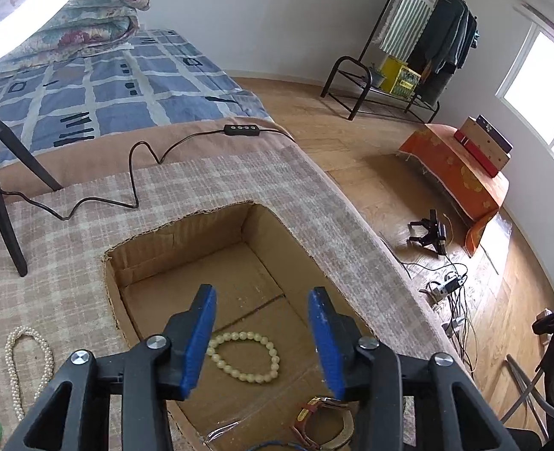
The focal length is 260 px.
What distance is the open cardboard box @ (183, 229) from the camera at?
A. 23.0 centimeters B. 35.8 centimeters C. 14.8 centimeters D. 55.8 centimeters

A

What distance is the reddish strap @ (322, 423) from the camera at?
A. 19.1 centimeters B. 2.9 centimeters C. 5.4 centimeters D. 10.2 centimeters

A

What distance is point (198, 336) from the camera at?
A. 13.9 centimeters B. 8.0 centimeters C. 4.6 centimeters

B

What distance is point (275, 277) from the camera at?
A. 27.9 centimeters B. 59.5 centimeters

A

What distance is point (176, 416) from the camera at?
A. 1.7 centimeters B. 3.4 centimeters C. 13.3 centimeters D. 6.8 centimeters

C

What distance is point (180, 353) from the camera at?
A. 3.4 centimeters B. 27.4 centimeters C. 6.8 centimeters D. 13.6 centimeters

C

